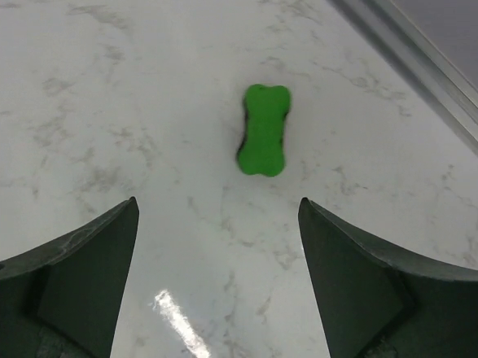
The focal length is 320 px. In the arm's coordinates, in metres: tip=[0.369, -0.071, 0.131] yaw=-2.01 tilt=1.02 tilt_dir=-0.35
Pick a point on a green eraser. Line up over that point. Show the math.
Green eraser: pixel (266, 103)
Going straight down, the gripper lands at: (238, 209)
Gap right in the image ~ 0.026 m
Gap up in the image ~ 0.082 m
Image right, in the arm's axes = (cos(yaw), sin(yaw)) = (cos(-2.01), sin(-2.01)) = (-0.425, -0.905)
Image up, in the arm's axes = (-sin(yaw), cos(yaw)) = (0.905, -0.425)
Move = gap right * image right + gap up * image up = 0.026 * (-0.425, -0.905) + 0.082 * (0.905, -0.425) = (0.063, -0.058) m
New position = tip + move = (0.369, -0.071) + (0.063, -0.058) = (0.432, -0.129) m
Length of the move = sqrt(0.063**2 + (-0.058)**2) = 0.086 m
Already lined up (within 0.02 m)? 0.086 >= 0.02, so no
